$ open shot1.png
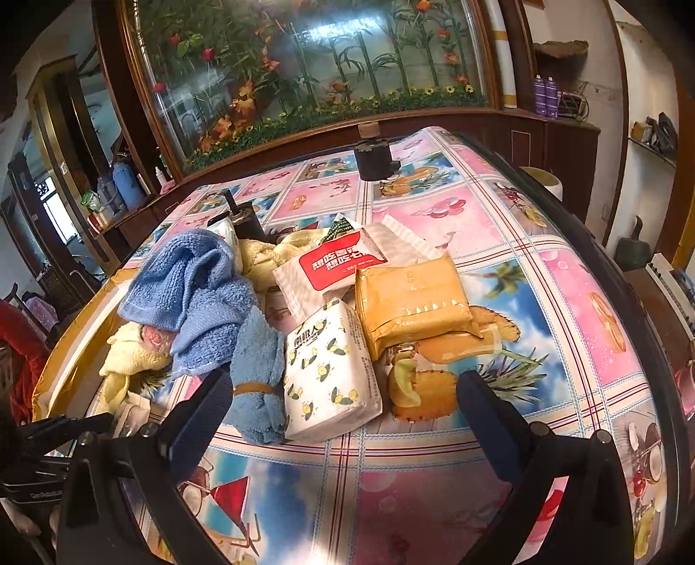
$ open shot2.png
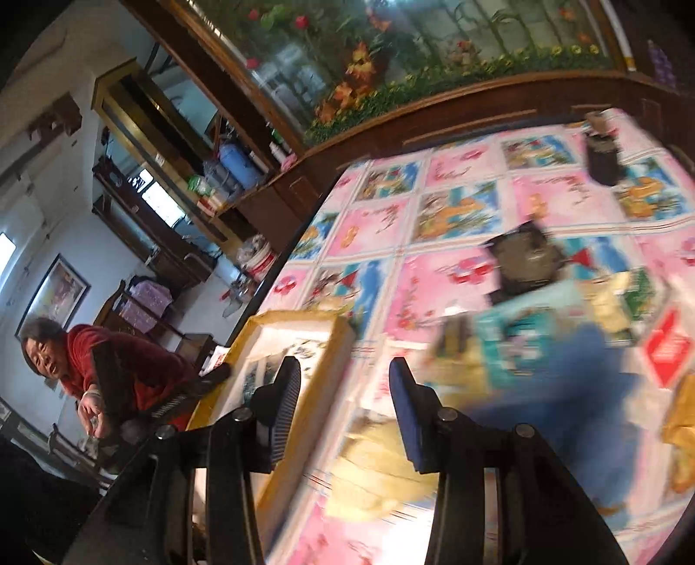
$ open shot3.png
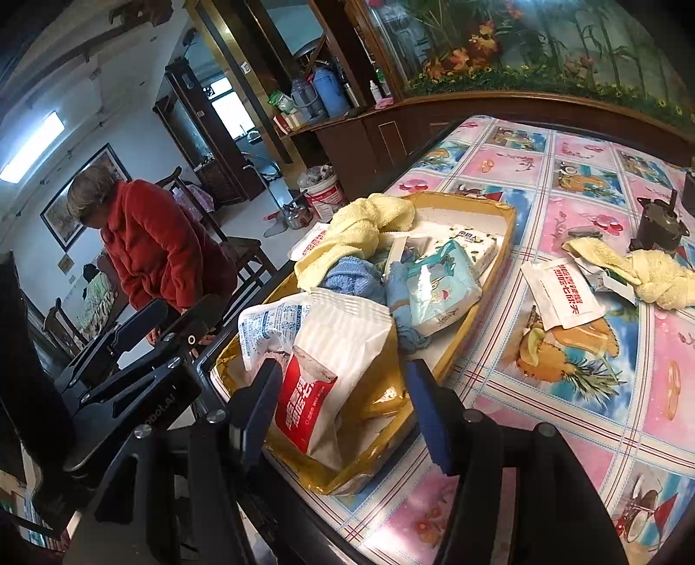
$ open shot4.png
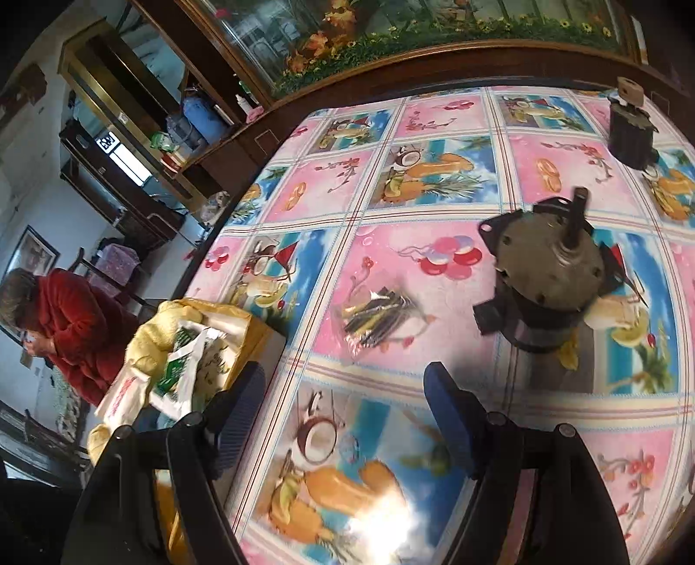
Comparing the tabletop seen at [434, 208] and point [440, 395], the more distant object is the tabletop seen at [434, 208].
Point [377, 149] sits 311 mm from the camera.
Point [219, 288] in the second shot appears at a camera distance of 2859 mm.
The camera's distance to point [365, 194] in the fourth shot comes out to 268 mm.
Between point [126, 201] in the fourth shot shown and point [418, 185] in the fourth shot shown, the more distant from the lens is point [126, 201] in the fourth shot shown.
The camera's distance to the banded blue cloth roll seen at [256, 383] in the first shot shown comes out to 143 mm.
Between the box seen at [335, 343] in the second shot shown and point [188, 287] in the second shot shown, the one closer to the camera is the box seen at [335, 343] in the second shot shown.
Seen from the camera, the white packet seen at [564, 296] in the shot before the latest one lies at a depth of 172 mm.
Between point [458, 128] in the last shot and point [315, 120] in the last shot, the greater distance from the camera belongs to point [315, 120] in the last shot.
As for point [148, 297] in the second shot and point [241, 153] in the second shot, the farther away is point [148, 297] in the second shot.
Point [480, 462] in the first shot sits 106 mm from the camera.
